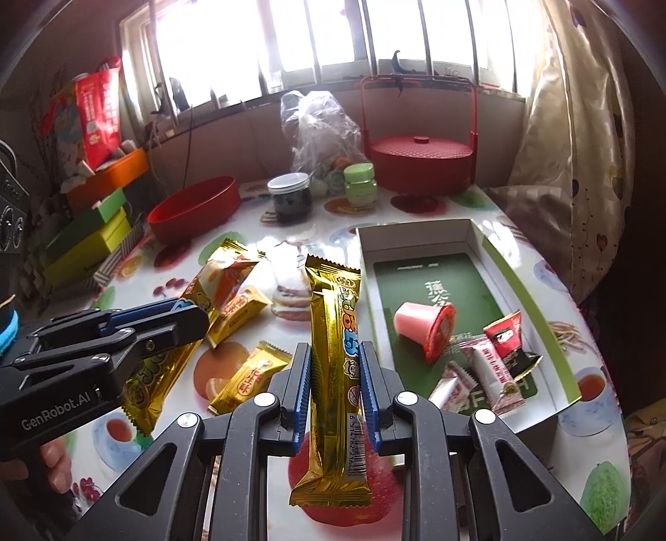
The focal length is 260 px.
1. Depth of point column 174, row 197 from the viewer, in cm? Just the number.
51.8
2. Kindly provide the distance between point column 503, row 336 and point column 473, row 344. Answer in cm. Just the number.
2.9
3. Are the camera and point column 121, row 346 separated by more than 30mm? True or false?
True
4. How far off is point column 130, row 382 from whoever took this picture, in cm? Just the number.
9.6
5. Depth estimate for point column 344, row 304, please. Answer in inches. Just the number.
5.0
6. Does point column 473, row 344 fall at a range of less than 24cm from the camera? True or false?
True
